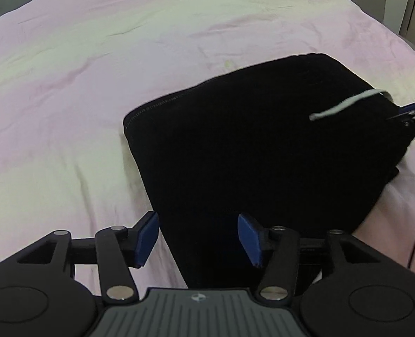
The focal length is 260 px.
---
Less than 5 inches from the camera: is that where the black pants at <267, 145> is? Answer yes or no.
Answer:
No
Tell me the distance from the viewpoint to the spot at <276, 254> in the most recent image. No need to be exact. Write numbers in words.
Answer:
Three inches
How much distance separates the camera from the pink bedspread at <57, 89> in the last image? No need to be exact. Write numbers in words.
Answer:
Seventeen inches
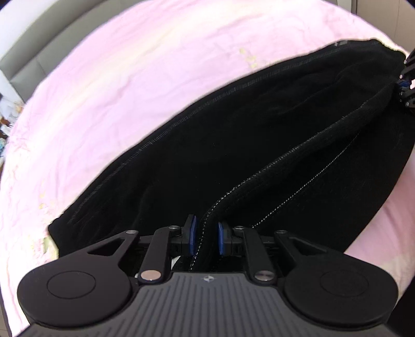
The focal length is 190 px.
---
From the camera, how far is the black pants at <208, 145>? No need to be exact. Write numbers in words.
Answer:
Ten inches
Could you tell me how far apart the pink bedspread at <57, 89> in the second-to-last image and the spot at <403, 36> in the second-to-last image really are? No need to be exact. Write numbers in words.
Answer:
Eighty inches
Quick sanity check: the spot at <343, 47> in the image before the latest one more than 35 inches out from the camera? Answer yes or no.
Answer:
No
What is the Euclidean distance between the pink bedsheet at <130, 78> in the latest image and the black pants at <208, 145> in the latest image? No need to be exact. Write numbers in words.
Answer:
Fourteen inches
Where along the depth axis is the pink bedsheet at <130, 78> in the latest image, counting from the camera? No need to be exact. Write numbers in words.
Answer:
Eighteen inches
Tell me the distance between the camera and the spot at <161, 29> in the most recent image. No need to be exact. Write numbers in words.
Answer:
Twenty inches
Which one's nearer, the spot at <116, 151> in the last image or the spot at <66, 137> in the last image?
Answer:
The spot at <116, 151> in the last image
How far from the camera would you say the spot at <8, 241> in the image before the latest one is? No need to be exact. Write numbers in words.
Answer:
Ten inches
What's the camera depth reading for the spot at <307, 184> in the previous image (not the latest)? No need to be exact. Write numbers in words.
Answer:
Nine inches
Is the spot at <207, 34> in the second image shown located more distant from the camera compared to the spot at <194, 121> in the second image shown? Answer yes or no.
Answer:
Yes
